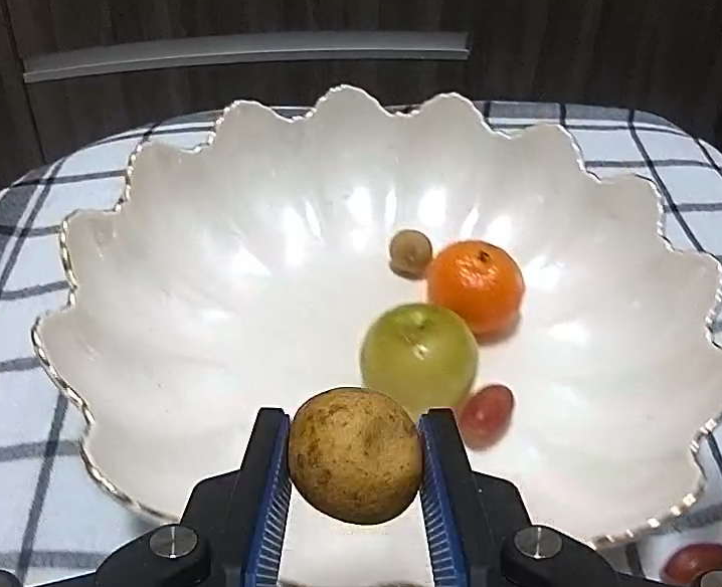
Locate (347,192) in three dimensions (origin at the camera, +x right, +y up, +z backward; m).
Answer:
(-0.008, 0.057, -0.343)

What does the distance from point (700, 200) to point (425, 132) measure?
208mm

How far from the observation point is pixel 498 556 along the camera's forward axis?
77mm

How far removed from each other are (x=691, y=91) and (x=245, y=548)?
0.942 metres

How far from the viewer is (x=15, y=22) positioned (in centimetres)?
63.1

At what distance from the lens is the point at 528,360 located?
28.0 centimetres

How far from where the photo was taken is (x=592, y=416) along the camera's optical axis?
252mm

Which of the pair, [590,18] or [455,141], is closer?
[455,141]

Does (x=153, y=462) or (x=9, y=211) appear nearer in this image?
(x=153, y=462)

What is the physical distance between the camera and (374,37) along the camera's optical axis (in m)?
0.716

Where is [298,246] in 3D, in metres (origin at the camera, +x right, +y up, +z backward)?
(-0.034, 0.025, -0.328)

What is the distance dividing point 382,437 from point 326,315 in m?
0.194

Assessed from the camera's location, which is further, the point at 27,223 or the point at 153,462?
the point at 27,223

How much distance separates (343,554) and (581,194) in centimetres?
21.7

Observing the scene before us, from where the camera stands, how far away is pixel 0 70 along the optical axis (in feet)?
2.200

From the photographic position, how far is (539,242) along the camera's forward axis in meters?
0.322

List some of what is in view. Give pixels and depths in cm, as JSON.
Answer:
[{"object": "orange mandarin", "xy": [475, 287], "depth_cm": 27.1}, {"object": "green fruit", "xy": [419, 356], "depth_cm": 22.7}, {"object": "speckled brown fruit", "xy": [354, 456], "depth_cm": 10.5}, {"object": "small brown fruit", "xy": [412, 252], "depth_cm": 30.9}, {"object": "red grape", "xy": [485, 413], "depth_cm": 24.0}, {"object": "scalloped white bowl", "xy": [201, 290], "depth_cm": 29.3}]

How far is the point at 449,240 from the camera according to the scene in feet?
1.112
